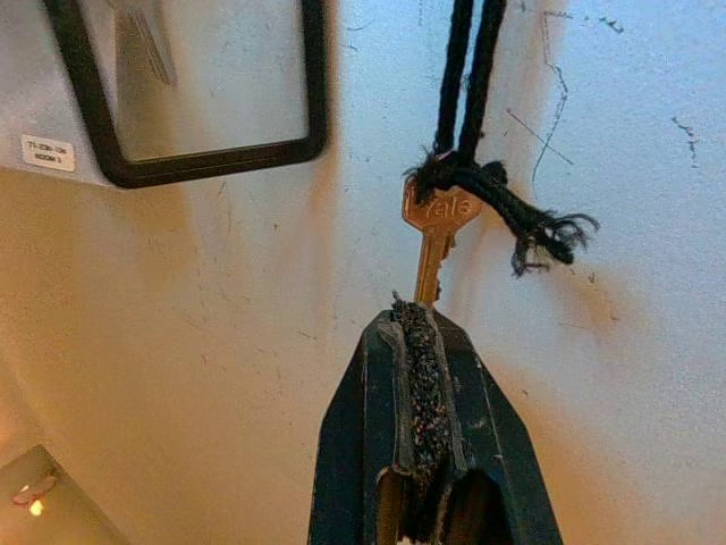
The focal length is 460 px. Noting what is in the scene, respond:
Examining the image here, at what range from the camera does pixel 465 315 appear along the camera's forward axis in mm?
148

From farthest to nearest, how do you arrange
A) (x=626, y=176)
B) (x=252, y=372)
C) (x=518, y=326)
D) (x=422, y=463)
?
1. (x=252, y=372)
2. (x=518, y=326)
3. (x=626, y=176)
4. (x=422, y=463)

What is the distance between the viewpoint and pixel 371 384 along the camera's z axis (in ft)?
0.252

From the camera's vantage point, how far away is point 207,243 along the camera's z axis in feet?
0.782

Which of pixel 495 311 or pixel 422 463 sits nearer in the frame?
pixel 422 463

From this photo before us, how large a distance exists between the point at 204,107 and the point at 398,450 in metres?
0.155

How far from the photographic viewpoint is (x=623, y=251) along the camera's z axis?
0.371 feet

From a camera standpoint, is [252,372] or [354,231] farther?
[252,372]

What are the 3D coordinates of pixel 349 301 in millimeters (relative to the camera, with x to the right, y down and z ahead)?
(-5, 13, 189)

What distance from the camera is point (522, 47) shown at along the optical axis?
106 millimetres

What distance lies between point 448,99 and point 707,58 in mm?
55

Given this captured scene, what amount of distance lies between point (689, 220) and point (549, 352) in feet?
0.170

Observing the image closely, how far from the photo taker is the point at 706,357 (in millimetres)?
114

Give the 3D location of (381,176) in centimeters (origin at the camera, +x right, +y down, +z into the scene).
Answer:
(0.6, -3.0, 14.9)

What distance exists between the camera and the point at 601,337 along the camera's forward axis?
126 mm

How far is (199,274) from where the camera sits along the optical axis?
257 millimetres

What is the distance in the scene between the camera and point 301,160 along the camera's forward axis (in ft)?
0.532

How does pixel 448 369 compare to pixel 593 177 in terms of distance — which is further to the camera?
pixel 593 177

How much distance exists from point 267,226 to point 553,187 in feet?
0.407

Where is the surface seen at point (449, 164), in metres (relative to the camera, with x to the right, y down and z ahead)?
(0.022, -0.026, 0.115)

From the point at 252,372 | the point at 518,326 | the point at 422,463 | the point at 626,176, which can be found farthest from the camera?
the point at 252,372

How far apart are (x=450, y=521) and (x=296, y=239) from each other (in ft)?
0.457
